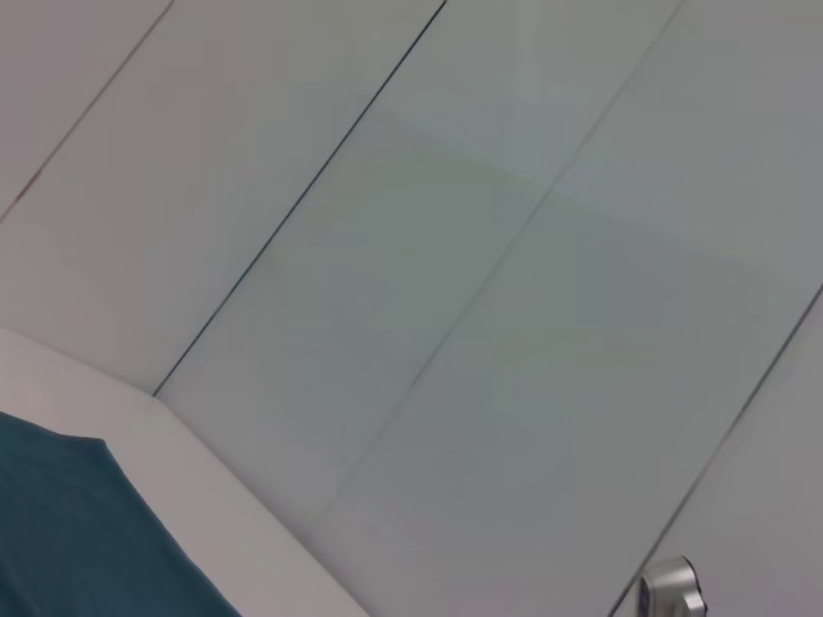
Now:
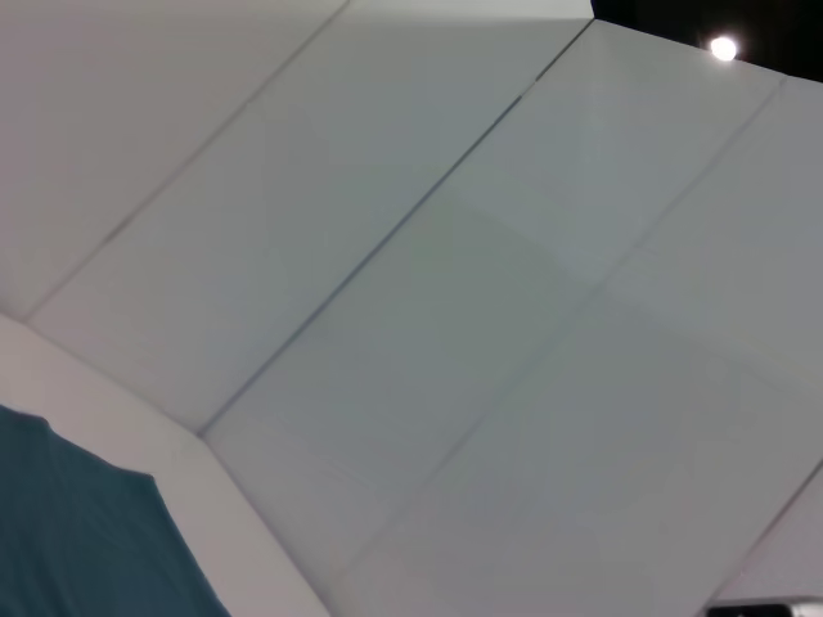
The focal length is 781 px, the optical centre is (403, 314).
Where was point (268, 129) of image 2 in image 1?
[179, 61]
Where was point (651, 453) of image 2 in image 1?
[616, 354]
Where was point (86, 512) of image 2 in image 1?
[29, 484]
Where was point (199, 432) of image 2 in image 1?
[155, 392]
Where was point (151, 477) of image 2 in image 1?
[101, 441]
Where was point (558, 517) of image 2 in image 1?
[530, 429]
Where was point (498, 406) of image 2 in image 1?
[458, 327]
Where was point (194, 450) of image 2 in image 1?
[151, 411]
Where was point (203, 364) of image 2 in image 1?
[148, 321]
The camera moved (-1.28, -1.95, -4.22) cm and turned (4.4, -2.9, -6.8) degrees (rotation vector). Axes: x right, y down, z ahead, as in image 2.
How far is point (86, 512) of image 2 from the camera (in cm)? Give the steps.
Match in image 1: (29, 484)
Lens distortion: small
Corrected for the turn = (29, 484) rotated by (-4.4, 2.9, 6.8) degrees = (50, 500)
Shift in x = 50 - 86 = -36 px
Pixels from centre = 50 - 403 = -353 px
Depth = (focal length · move right - pixels from centre · move ahead) / shift = (781 · (-1.28) - (-353) · (-4.22)) / (-36) = (-999.68 - 1489.66) / (-36) = -2489.34 / (-36) = 69.1 cm
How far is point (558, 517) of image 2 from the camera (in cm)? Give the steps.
Match in image 1: (530, 429)
Lens distortion: small
Corrected for the turn = (530, 429) rotated by (-4.4, 2.9, 6.8) degrees = (555, 509)
Shift in y = 509 - 517 = -8 px, too small to triangulate
Estimated depth ≈ 103.3 cm
